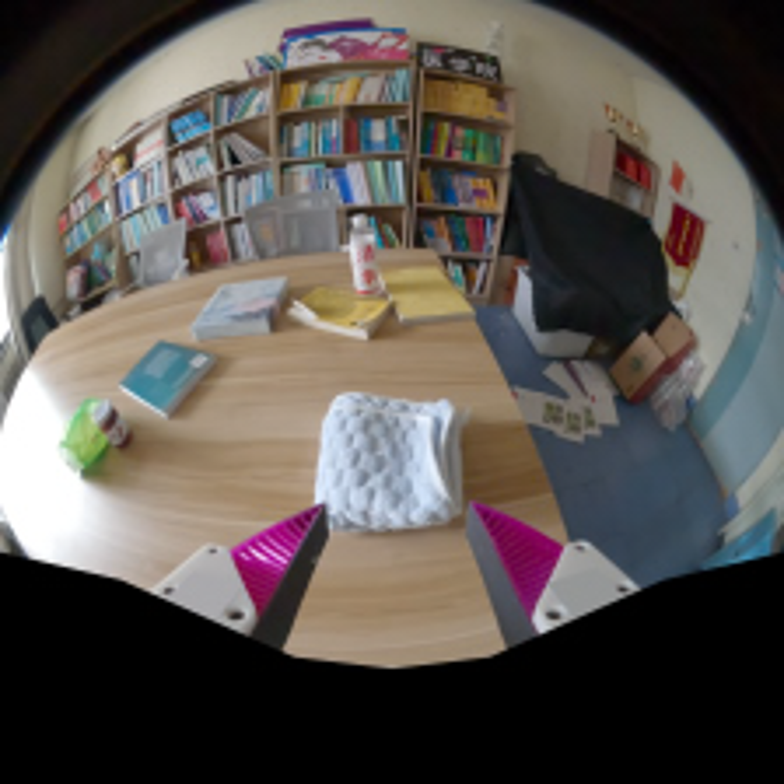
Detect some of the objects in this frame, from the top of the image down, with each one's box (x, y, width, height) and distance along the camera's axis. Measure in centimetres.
black cloth: [508, 158, 164, 188], 142.8 cm
gray chair: [242, 189, 98, 70], 127.3 cm
white bottle: [350, 214, 32, 80], 62.8 cm
gray chair: [133, 220, 56, 67], 151.1 cm
open yellow book: [385, 266, 91, 60], 73.1 cm
light blue book: [192, 276, 95, 64], 64.9 cm
open yellow book: [287, 287, 105, 53], 67.2 cm
cardboard box: [609, 332, 59, 70], 131.6 cm
teal book: [119, 340, 98, 76], 53.3 cm
folded white towel: [315, 392, 151, 140], 35.9 cm

